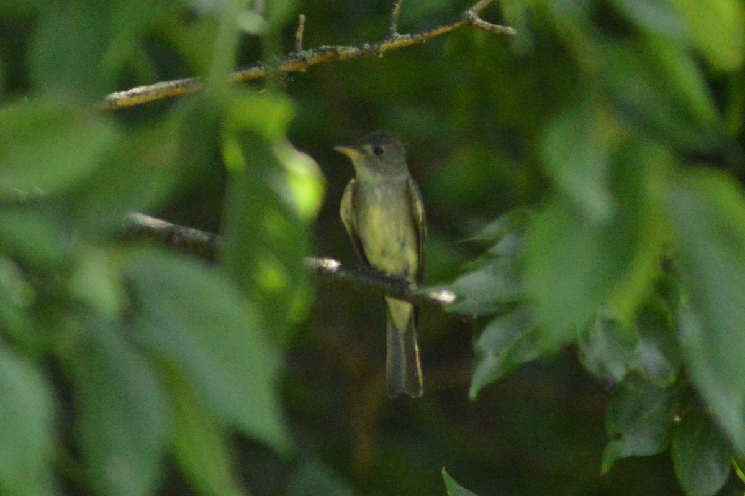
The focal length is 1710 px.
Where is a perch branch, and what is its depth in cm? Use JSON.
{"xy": [313, 263], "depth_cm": 88.5}
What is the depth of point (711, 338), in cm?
52.1
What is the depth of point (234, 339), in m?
0.53
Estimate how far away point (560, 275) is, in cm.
52.5
